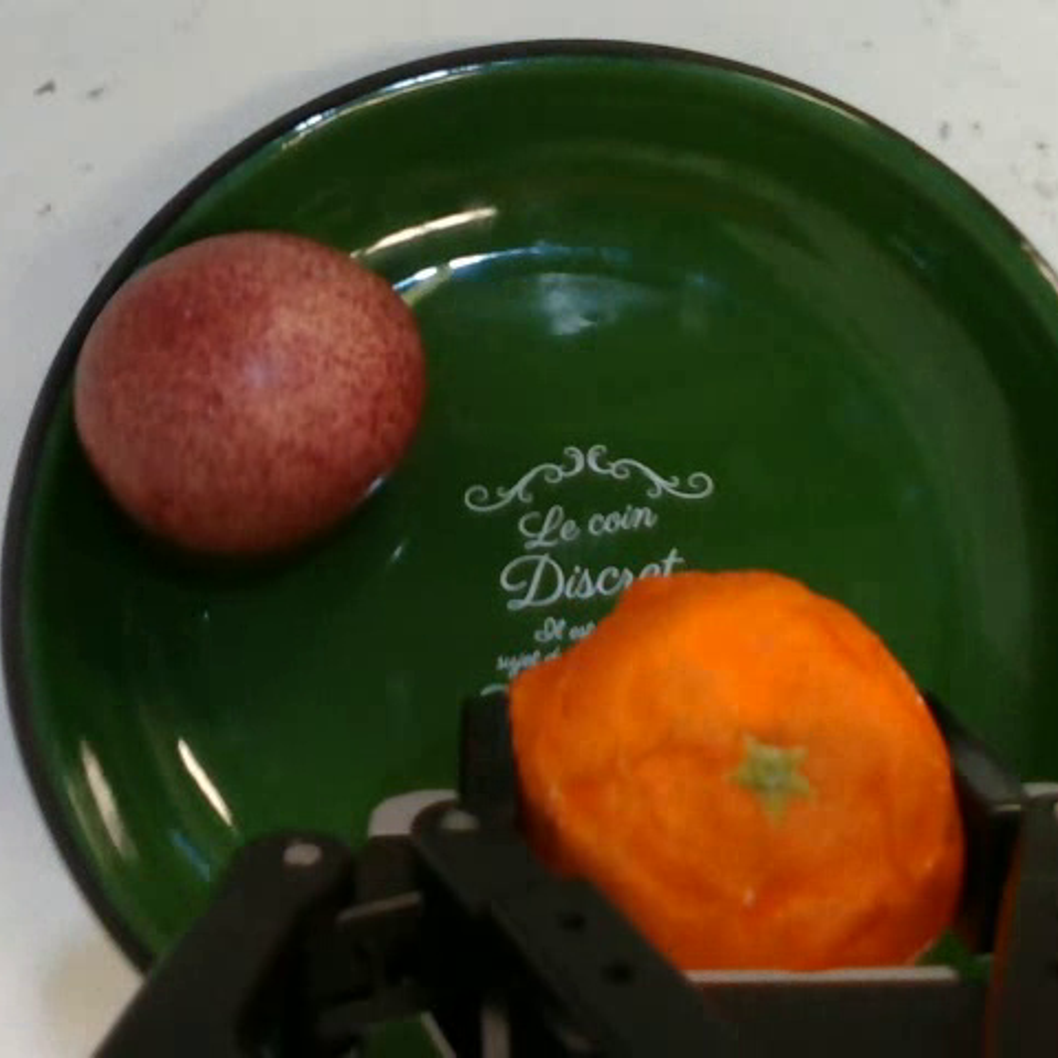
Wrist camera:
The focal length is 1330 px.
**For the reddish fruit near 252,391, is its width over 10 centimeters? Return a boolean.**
False

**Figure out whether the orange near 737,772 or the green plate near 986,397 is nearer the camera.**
I'd say the orange.

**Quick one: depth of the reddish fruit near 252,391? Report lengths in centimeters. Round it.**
It's about 23 centimeters away.

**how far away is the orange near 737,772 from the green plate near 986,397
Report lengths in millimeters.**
roughly 175 millimeters

